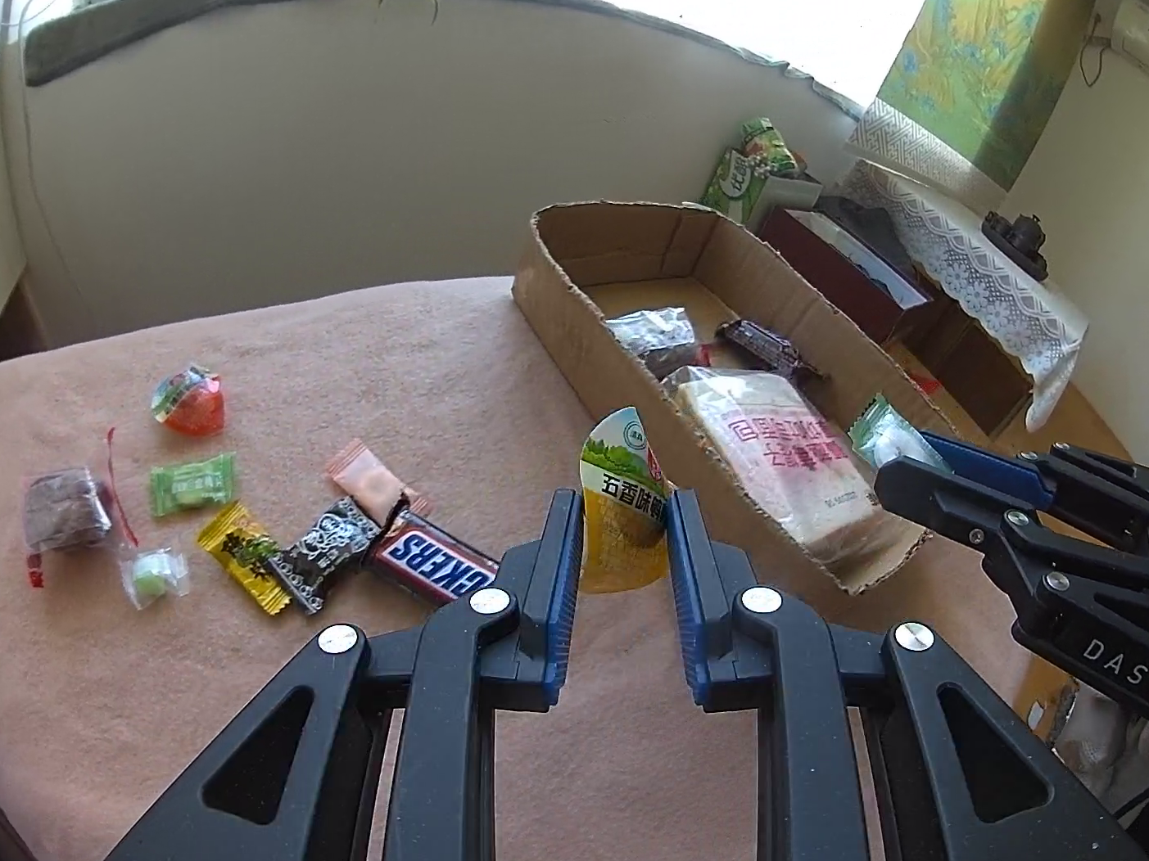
Would carrying the cardboard box at x=595, y=258 to the yellow snack packet at x=623, y=487 move it farther from the camera or closer to the camera?
Closer

Starting from the cardboard box at x=595, y=258, which way in the image do you go to reach the yellow snack packet at x=623, y=487: up or down?
Down

